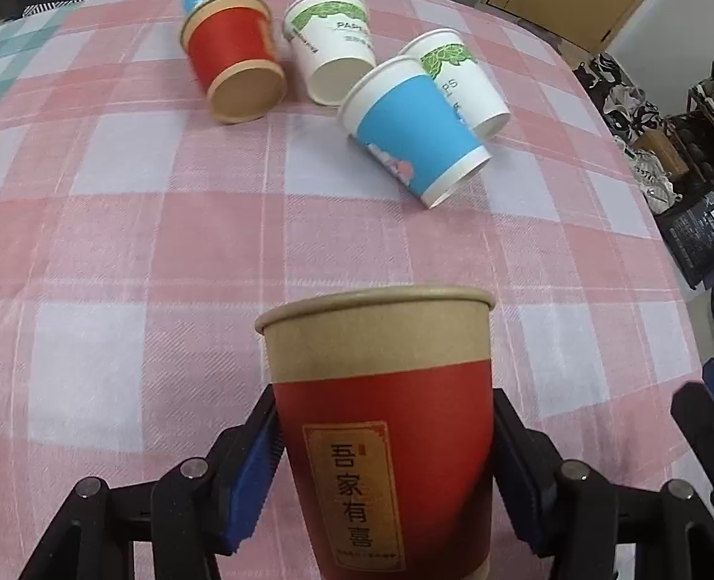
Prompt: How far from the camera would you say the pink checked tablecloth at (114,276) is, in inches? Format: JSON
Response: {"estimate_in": 7.2}

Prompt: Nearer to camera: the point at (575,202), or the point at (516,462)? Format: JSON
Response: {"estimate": "point at (516,462)"}

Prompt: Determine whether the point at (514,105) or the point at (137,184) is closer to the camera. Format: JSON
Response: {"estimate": "point at (137,184)"}

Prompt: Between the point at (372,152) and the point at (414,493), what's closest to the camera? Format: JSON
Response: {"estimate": "point at (414,493)"}

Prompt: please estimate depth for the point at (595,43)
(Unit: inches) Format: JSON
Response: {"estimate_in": 70.0}

